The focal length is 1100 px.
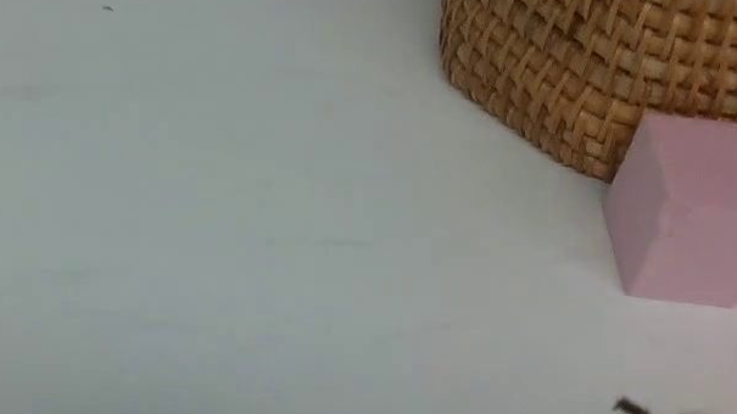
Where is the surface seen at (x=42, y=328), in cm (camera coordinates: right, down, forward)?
(-8.2, 3.1, 27.0)

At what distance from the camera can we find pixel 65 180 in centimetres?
31.1

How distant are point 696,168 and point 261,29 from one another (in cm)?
15.5

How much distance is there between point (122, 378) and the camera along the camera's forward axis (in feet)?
0.86

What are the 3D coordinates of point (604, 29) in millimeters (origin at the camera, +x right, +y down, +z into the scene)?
(64, -48, 313)

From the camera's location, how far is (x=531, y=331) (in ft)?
0.98

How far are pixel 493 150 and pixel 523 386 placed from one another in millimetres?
93

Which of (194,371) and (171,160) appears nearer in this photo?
(194,371)

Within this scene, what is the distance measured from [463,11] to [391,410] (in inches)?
5.65

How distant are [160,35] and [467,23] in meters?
0.10

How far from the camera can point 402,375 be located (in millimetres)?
279

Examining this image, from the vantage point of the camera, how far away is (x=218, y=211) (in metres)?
0.31

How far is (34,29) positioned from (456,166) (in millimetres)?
148

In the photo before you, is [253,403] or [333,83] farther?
[333,83]

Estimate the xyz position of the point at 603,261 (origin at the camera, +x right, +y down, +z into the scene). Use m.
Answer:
(0.065, 0.015, 0.322)

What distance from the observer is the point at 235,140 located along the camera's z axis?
33.6cm

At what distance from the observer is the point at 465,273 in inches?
12.19

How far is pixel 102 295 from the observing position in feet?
0.92

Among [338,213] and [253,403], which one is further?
[338,213]

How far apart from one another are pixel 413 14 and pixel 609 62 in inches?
4.13

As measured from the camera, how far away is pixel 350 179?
13.04 inches
